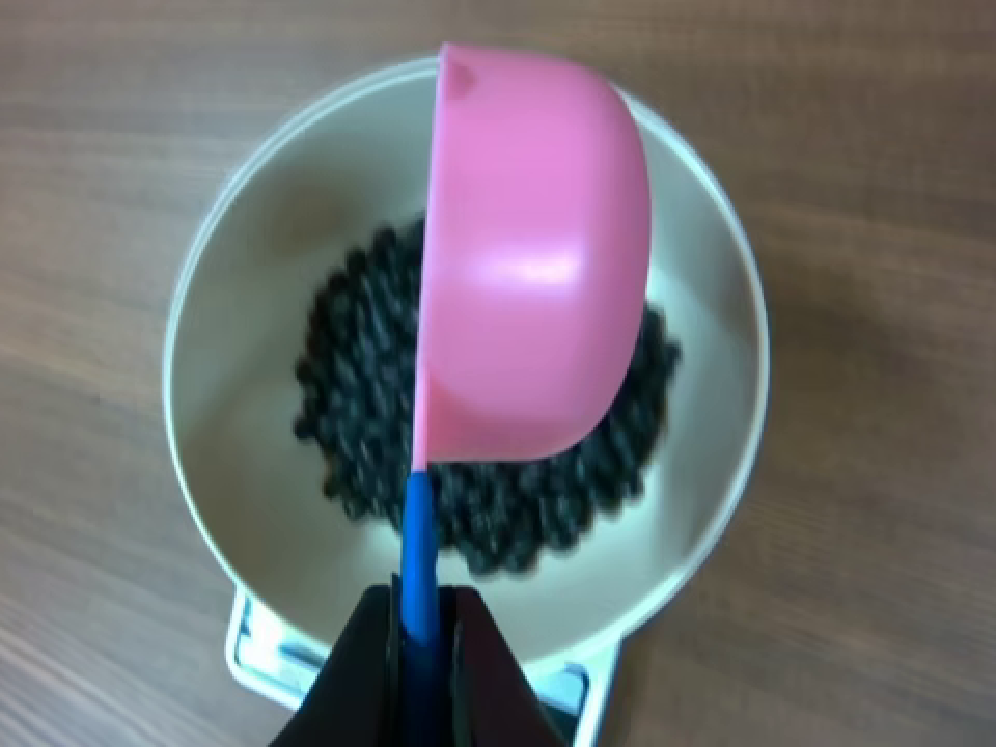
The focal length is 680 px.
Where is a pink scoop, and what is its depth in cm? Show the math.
Position in the image: (540, 208)
Endpoints: (521, 459), (550, 59)
Size in pixels = √((550 - 521)² + (459 - 59)²) = 401 px
Actual size ≈ 6.5 cm
Distance from the camera = focal length × actual size / size in pixels = 680 × 6.5 / 401 = 11.0 cm
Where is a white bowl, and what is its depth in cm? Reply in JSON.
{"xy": [328, 183], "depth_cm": 22.7}
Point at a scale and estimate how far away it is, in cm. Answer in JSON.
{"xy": [272, 656], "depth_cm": 27.8}
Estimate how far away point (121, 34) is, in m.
0.375
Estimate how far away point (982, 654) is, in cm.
21.3
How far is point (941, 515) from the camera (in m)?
0.222
